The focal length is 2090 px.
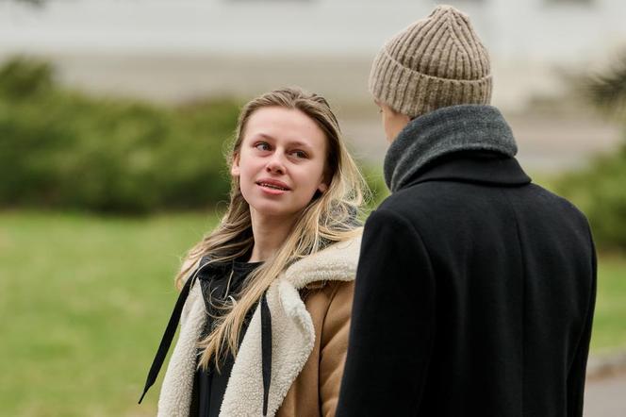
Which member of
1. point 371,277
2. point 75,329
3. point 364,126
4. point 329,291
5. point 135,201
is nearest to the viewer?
point 371,277

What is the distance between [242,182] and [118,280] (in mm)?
12913

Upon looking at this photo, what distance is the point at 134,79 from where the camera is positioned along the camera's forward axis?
48.9m

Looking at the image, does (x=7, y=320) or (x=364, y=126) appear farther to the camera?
(x=364, y=126)

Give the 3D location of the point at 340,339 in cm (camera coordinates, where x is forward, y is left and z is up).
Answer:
(507, -7, -32)

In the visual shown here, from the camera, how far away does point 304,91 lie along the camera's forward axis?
18.6 ft

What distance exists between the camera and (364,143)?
3772 centimetres

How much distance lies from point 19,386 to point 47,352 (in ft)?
4.10

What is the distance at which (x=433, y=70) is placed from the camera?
4492mm

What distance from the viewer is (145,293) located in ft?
57.8

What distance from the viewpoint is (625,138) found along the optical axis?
89.7 ft

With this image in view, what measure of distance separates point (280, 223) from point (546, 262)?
130 cm

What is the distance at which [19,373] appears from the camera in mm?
13711

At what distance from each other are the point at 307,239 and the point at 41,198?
2037 centimetres

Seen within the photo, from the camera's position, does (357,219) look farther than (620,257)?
No

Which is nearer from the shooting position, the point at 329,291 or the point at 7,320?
the point at 329,291

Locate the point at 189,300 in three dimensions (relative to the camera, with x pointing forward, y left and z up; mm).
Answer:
(5797, 343, -254)

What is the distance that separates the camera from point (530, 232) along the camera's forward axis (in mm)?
4434

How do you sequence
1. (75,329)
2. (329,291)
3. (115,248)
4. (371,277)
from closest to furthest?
(371,277)
(329,291)
(75,329)
(115,248)

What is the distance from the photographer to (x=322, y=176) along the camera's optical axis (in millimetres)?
5668

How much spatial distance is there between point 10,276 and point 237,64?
106 feet

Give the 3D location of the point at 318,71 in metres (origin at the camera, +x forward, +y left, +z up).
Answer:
(51.09, -0.13, 3.35)

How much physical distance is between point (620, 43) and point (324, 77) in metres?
9.46
